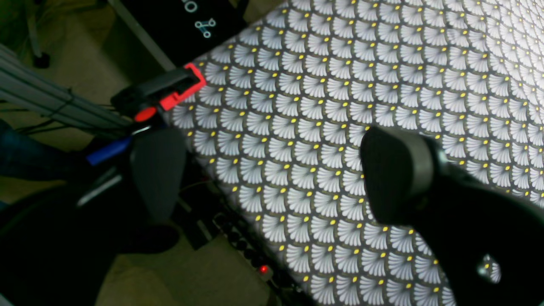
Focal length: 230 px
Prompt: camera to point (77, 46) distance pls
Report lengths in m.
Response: 1.061m

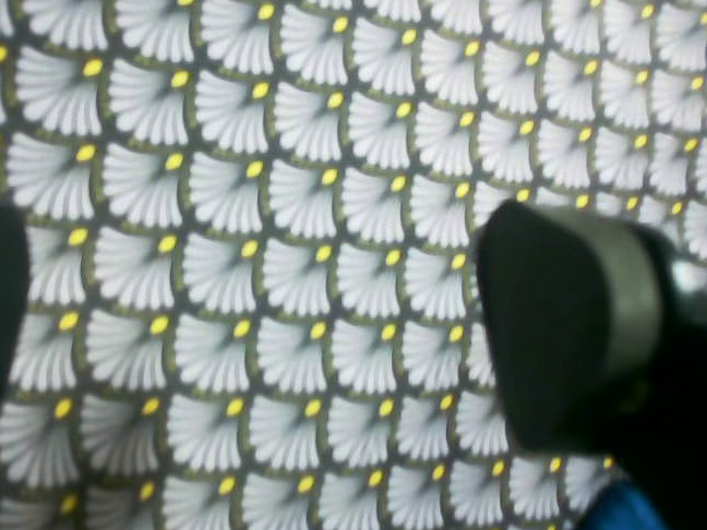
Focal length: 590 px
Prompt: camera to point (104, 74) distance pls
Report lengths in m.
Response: 0.182m

